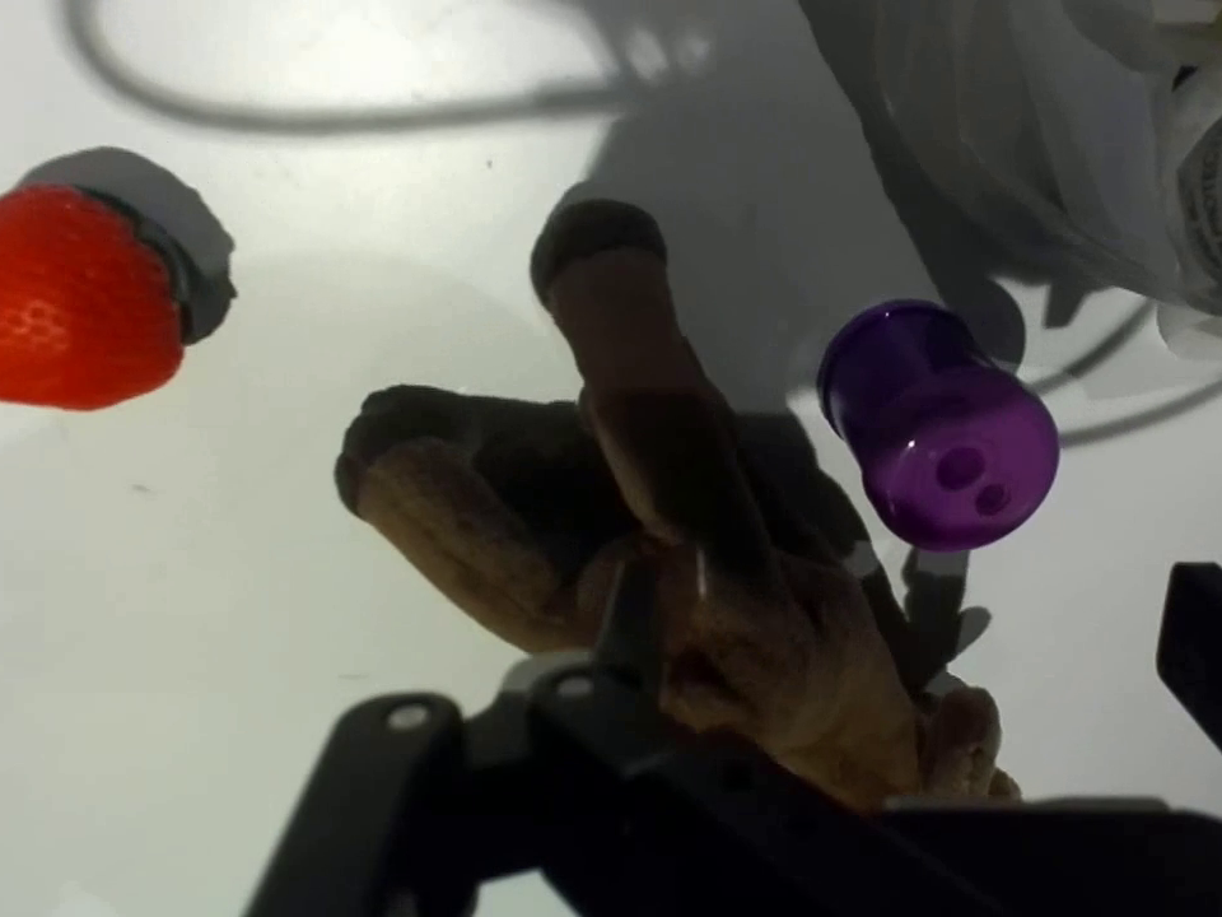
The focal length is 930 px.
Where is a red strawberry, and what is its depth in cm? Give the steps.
Location: (50, 298)
Edges: (52, 186), (52, 405)
Span in pixels = 405 − 186 = 219 px
Actual span ≈ 4.3 cm
Depth = focal length × actual span / span in pixels = 930 × 4.3 / 219 = 18.3 cm
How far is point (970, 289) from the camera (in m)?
0.248
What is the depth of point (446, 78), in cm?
20.3
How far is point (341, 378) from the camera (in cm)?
23.3
